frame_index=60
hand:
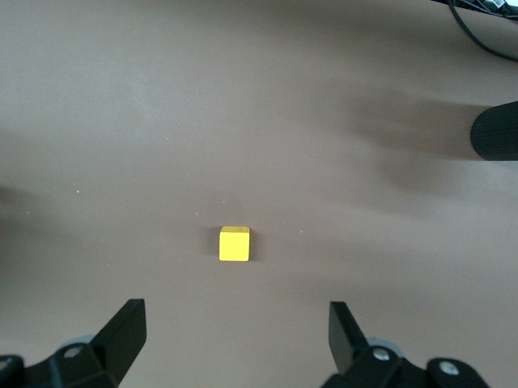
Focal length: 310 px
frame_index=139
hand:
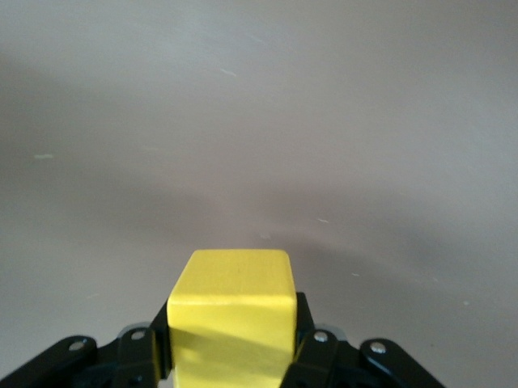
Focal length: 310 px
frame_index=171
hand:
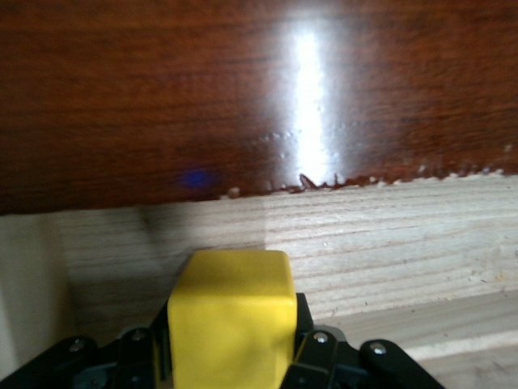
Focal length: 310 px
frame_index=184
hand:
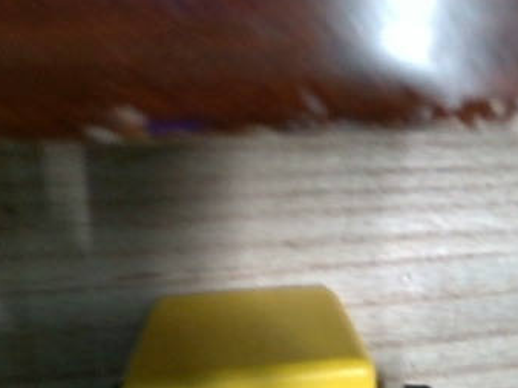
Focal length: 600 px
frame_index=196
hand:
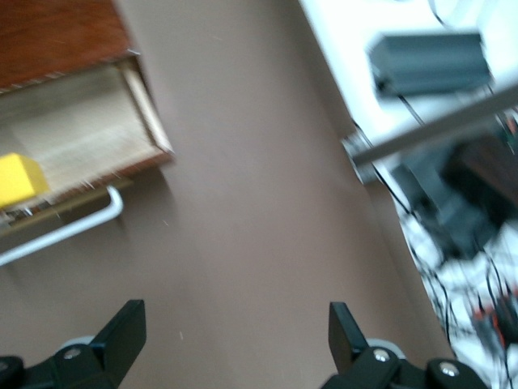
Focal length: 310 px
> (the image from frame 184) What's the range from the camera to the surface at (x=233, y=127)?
7.2 cm
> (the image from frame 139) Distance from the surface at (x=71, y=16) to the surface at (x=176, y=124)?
12.2 cm
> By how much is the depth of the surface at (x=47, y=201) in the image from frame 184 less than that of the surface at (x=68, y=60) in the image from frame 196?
17.3 cm
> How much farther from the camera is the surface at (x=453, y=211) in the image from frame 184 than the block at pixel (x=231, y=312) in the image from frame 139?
4.8 cm
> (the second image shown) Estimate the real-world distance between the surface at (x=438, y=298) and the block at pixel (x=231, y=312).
24.7 cm
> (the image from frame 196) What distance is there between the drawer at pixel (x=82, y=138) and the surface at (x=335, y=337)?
40.6 cm
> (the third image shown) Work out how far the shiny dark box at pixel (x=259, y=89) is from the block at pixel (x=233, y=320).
8.3 cm
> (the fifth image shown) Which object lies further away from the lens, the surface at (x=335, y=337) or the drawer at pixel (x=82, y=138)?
the drawer at pixel (x=82, y=138)
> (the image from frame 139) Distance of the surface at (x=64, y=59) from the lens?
26.7 cm
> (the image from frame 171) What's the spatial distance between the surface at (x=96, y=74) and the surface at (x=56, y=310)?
13.3 cm
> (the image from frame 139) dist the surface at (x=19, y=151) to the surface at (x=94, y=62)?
11.6 cm
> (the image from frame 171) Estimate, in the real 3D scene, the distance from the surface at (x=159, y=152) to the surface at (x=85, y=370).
7.7 cm
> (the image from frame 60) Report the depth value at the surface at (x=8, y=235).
57.6 cm
